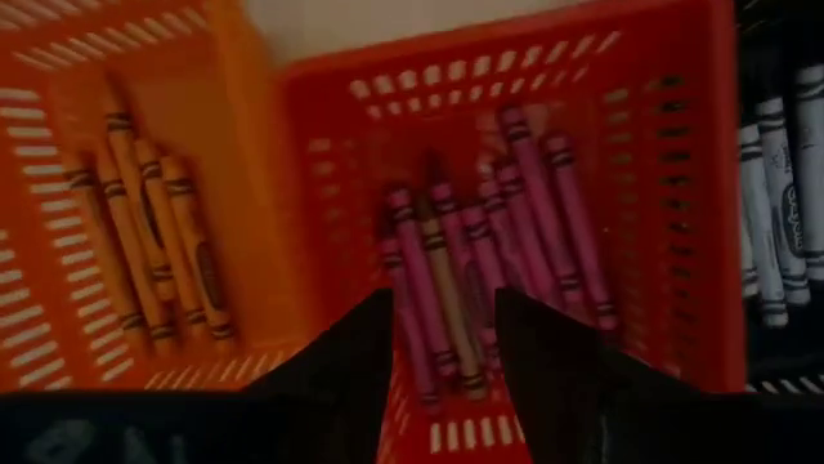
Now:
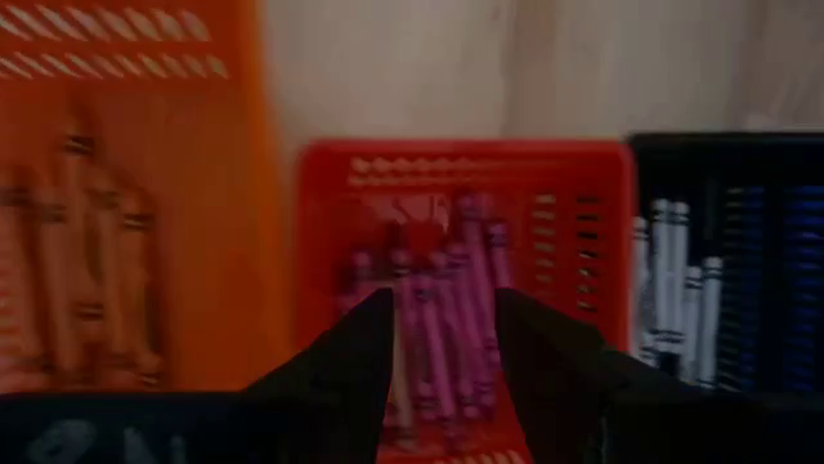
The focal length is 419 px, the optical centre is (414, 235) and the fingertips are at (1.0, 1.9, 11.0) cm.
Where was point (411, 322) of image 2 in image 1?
[463, 262]
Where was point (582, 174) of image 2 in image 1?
[655, 48]
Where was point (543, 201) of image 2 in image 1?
[615, 99]
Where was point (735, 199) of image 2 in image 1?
out of view
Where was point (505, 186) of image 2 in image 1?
[561, 86]
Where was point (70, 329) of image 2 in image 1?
[149, 290]
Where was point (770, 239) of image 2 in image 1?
out of view
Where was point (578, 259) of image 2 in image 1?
[665, 167]
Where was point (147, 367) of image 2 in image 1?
[214, 322]
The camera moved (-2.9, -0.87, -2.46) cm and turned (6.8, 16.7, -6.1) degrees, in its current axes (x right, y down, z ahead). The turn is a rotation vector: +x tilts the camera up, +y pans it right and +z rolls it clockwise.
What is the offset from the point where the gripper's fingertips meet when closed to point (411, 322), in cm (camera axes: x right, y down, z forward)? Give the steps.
Same point in image 1: (463, 262)
Lens distortion: small
With the camera's turn undone = (463, 262) rotated by (-6.8, -16.7, 6.1) degrees = (334, 312)
Disparity in x = 334 - 411 = -77 px
Pixels from centre = 334 - 414 = -80 px
Depth = (focal length * move right - pixels from centre * move ahead) / disparity = (419 * (-2.9) - (-80) * (-2.46)) / (-77) = (-1215.1 - 196.8) / (-77) = -1411.9 / (-77) = 18.3 cm
Right of the camera = (x - centre x) * depth / focal length = (411 - 414) * 18.3 / 419 = -0.1 cm
Down from the camera = (y - centre y) * depth / focal length = (322 - 235) * 18.3 / 419 = 3.8 cm
From the fingertips = (right, down, depth) - fingertips = (-0.1, 3.8, 18.3) - (1.0, 1.9, 11.0) = (-1.1, 1.9, 7.3) cm
Between the fingers? no
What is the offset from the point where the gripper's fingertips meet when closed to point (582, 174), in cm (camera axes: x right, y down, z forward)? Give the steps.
Same point in image 1: (655, 48)
Lens distortion: small
With the camera's turn undone = (655, 48) rotated by (-6.8, -16.7, 6.1) degrees = (519, 139)
Disparity in x = 519 - 582 = -63 px
Pixels from centre = 519 - 414 = 105 px
Depth = (focal length * move right - pixels from centre * move ahead) / disparity = (419 * (-2.9) - 105 * (-2.46)) / (-63) = (-1215.1 - (-258.3)) / (-63) = -956.8 / (-63) = 15.2 cm
Right of the camera = (x - centre x) * depth / focal length = (582 - 414) * 15.2 / 419 = 6.1 cm
Down from the camera = (y - centre y) * depth / focal length = (174 - 235) * 15.2 / 419 = -2.2 cm
From the fingertips = (right, down, depth) - fingertips = (6.1, -2.2, 15.2) - (1.0, 1.9, 11.0) = (5.1, -4.1, 4.2) cm
Between the fingers? no
